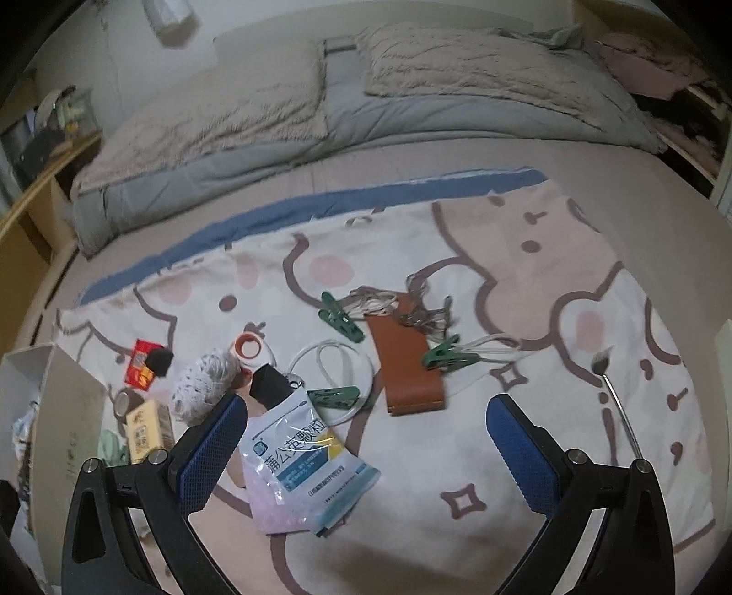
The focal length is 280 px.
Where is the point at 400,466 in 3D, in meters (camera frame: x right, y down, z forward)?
(0.024, 0.111, 0.188)

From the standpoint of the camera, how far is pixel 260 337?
0.263 meters

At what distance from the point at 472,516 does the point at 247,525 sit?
0.174m

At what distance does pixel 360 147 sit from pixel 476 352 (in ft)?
1.677

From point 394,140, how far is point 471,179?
24.7 cm

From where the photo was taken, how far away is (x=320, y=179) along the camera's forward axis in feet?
1.571

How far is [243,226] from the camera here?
1.173ft

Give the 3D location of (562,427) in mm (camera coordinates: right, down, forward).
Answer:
(157, 91, 177)

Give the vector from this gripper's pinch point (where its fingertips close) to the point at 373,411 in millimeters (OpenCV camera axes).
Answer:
(3, 40, 88)

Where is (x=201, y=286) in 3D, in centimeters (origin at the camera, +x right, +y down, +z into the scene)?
(-21.1, -3.7, 31.4)

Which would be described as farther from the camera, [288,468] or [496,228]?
[496,228]

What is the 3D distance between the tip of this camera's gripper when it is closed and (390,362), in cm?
10.1

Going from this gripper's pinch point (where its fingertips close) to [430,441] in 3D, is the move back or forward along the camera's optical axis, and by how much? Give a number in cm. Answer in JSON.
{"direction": "forward", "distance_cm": 6.6}

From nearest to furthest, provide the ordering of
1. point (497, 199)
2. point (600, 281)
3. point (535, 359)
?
point (535, 359), point (600, 281), point (497, 199)

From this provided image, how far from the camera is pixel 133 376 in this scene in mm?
261

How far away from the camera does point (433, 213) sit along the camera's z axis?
318 mm

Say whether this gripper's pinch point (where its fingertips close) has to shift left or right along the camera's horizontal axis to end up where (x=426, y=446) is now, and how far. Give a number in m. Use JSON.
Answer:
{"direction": "right", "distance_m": 0.043}

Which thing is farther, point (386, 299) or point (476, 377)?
point (386, 299)

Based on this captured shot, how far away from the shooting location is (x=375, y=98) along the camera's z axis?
1.596 ft

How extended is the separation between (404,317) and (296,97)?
547 mm

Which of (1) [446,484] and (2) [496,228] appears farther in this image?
(2) [496,228]

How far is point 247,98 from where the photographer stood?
1.496 ft

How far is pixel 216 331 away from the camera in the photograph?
282mm

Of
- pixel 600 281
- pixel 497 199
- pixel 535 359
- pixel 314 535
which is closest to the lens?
pixel 314 535

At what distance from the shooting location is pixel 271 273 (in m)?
0.306

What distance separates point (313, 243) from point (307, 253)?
14mm

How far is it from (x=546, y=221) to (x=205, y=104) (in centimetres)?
75.4
